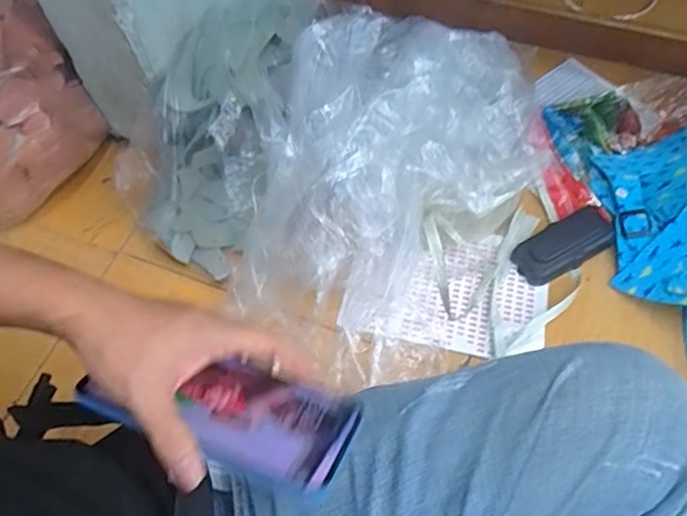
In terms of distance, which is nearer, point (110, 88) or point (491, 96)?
point (491, 96)

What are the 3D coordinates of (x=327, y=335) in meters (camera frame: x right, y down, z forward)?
(-0.016, 0.079, 0.605)

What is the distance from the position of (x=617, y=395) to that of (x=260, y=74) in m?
0.470

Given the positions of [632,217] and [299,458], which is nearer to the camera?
[299,458]

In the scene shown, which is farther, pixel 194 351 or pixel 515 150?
pixel 515 150

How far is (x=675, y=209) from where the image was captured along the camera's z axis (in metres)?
0.629

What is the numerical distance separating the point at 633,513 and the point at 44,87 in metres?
0.649

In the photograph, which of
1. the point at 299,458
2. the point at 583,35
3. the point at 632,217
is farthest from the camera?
the point at 632,217

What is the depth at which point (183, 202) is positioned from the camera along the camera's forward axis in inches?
25.78

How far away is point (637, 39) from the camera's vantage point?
561mm

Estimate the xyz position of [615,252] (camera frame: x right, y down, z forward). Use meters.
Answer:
(0.294, -0.006, 0.638)

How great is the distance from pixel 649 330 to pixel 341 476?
1.296 feet

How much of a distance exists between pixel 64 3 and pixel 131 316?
0.401m

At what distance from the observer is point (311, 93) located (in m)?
0.624

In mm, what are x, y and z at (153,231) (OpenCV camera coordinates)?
(-212, -29, 661)

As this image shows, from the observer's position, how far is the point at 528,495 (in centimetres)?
36.4

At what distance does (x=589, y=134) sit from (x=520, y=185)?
162 mm

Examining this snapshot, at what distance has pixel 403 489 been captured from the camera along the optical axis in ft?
1.227

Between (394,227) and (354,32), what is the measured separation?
0.701 ft

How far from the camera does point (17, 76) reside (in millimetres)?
601

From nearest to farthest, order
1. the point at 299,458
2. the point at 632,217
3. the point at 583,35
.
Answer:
the point at 299,458 < the point at 583,35 < the point at 632,217

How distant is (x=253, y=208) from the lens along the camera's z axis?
0.605 metres

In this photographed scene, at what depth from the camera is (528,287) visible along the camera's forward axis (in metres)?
0.633
